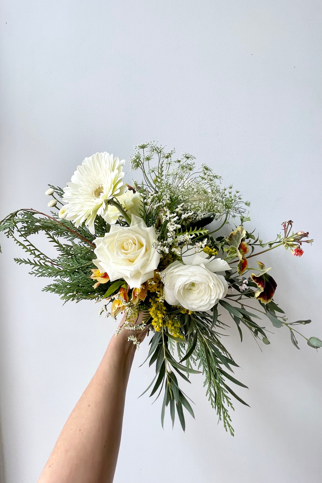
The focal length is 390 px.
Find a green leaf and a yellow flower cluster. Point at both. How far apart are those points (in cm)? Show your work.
Green leaf: at (164, 404), depth ≈ 51.0 cm
Yellow flower cluster: at (161, 308), depth ≈ 54.4 cm
Gap across the image ≈ 12.1 cm
Depth gap = 54.4 - 51.0 = 3.4 cm
Straight-line distance = √(gap across the image² + depth gap²) = √(12.1² + 3.4²) = 12.6 cm
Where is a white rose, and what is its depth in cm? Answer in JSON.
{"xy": [128, 253], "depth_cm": 49.4}
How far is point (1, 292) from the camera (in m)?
0.792
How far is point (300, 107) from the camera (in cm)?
66.9
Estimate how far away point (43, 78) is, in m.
0.747
